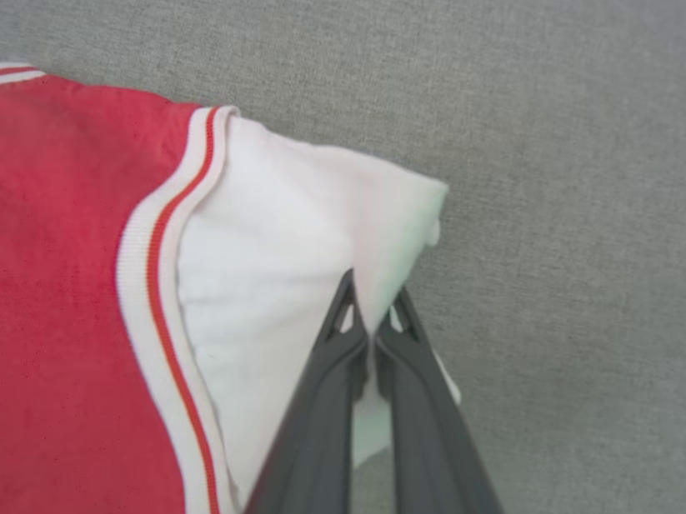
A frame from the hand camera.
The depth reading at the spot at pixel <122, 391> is 14.5 cm.
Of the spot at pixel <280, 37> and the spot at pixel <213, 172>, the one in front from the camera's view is the spot at pixel <213, 172>.
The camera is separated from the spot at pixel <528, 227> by 17.4 cm.
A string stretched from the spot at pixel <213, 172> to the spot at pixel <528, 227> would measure 13.2 cm.
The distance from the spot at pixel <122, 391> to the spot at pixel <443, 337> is 12.3 cm.
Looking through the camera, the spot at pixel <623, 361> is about 17.2 cm away.
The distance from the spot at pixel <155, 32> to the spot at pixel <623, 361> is 25.1 cm.
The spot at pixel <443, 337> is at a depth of 16.9 cm.
